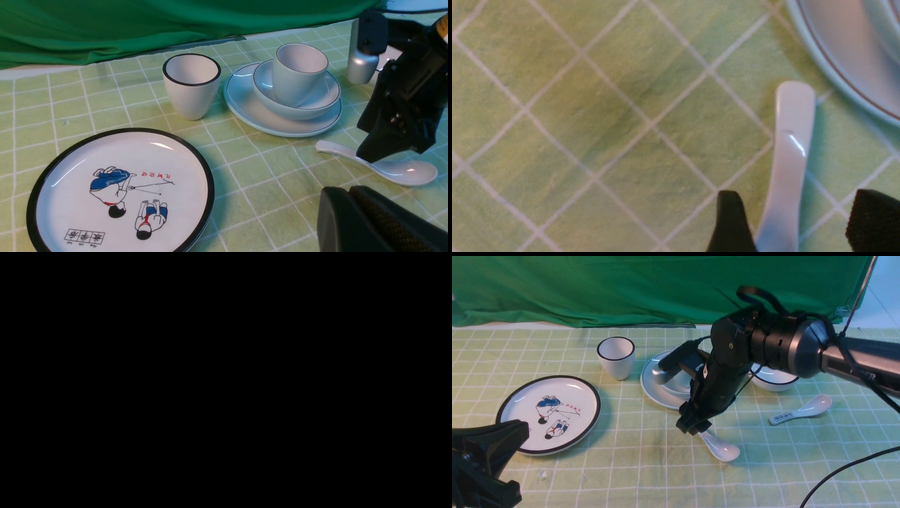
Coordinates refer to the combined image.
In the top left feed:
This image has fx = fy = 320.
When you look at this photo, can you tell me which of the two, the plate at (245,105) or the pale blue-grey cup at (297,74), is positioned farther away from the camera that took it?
the plate

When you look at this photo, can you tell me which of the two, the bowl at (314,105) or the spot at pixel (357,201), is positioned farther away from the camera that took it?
the bowl at (314,105)

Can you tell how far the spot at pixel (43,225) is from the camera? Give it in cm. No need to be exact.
31 centimeters

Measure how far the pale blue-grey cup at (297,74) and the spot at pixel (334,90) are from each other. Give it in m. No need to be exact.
0.09 meters

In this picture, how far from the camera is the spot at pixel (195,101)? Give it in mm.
410 millimeters

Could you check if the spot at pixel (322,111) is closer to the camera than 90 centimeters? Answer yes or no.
yes

